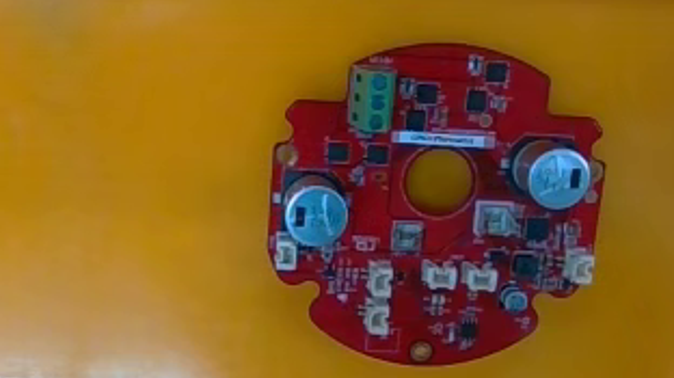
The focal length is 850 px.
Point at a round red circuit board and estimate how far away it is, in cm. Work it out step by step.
Position in the image: (430, 201)
Edge pixels: (271, 204), (599, 204)
Size in the image = 599 − 271 = 328 px
Real size ≈ 8.9 cm
Distance = focal length × real size ÷ size in the image = 850 × 8.9 ÷ 328 = 23.1 cm
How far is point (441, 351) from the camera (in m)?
0.24
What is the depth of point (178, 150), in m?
0.23
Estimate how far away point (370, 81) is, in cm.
22.0
